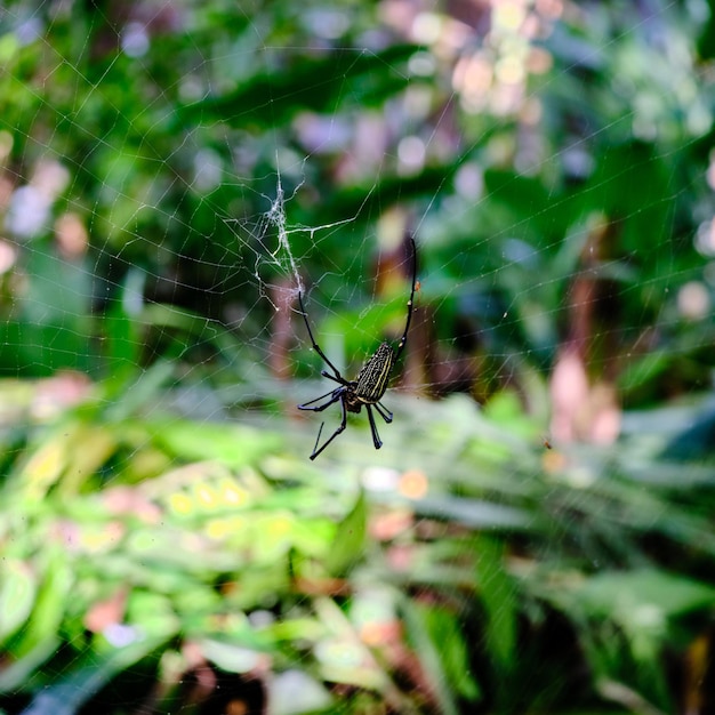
<question>Longest side of the spider at x=364, y=379 — how long?</question>
<answer>0.130 metres</answer>
<question>Work out how far the spider at x=364, y=379 is from the camera's viewpoint.</question>
<answer>0.557 metres</answer>
